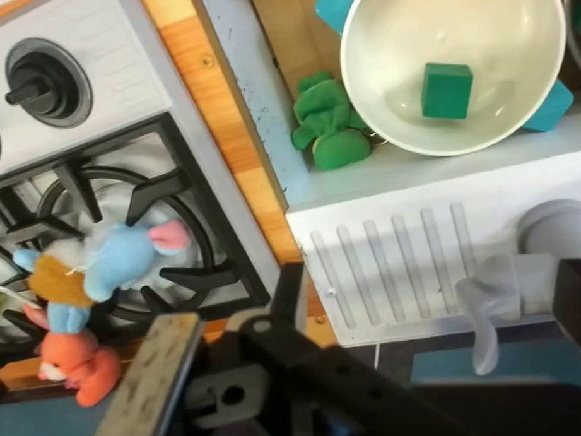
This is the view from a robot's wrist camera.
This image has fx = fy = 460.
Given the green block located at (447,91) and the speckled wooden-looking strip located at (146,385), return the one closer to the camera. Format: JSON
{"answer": "speckled wooden-looking strip"}
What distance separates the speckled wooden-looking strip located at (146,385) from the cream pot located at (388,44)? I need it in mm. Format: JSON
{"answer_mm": 275}
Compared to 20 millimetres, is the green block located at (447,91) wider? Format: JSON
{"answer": true}
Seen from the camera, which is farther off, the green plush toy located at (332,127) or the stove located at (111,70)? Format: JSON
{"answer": "green plush toy"}
